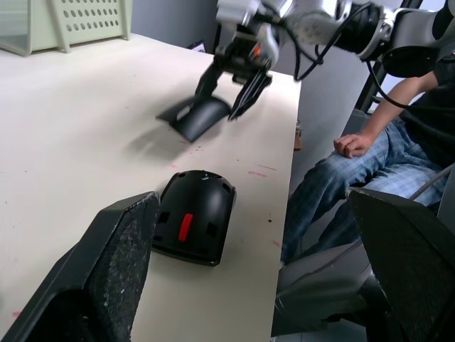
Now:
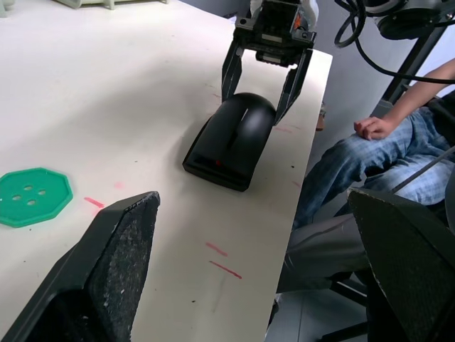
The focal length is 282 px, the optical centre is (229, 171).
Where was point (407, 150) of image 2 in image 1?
[385, 161]
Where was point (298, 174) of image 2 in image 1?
[277, 230]
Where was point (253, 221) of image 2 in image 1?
[228, 307]
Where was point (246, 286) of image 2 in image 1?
out of view
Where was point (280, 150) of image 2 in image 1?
[255, 201]
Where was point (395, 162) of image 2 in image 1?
[375, 174]
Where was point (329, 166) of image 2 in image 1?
[312, 186]
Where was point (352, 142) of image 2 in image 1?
[334, 161]
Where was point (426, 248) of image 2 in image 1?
on the gripper
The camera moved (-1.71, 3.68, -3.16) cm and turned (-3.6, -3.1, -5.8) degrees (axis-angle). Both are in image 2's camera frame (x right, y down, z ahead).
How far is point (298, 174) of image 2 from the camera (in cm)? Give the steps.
In image 1: (277, 230)
Lens distortion: small
With the camera's turn undone = (277, 230) rotated by (3.6, 3.1, 5.8) degrees = (287, 218)
Disparity in y = 218 - 174 = 44 px
Pixels from centre = 218 - 171 = 47 px
Depth = (focal length * move down - pixels from centre * move ahead) / disparity = (282 * 3.68 - 47 * (-3.16)) / 44 = (1037.76 - (-148.52)) / 44 = 1186.28 / 44 = 27.0 cm
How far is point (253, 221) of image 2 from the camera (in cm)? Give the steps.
In image 1: (228, 307)
Lens distortion: small
With the camera's turn undone = (228, 307) rotated by (3.6, 3.1, 5.8) degrees = (231, 286)
Disparity in y = 286 - 221 = 65 px
Pixels from centre = 286 - 171 = 115 px
Depth = (focal length * move down - pixels from centre * move ahead) / disparity = (282 * 3.68 - 115 * (-3.16)) / 65 = (1037.76 - (-363.4)) / 65 = 1401.16 / 65 = 21.6 cm
